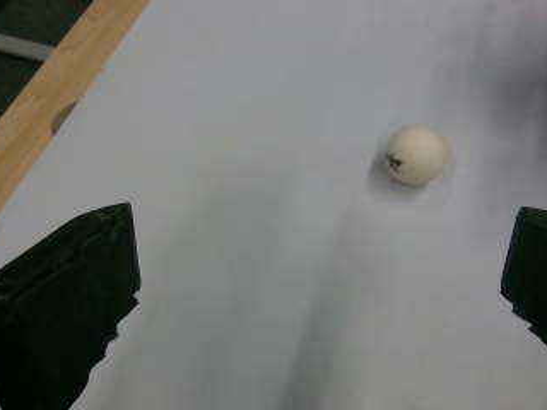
Test: the ball at (417,154) width greater than 0.91 in? yes
Range to the ball at (417,154)? (in inches) 9.2
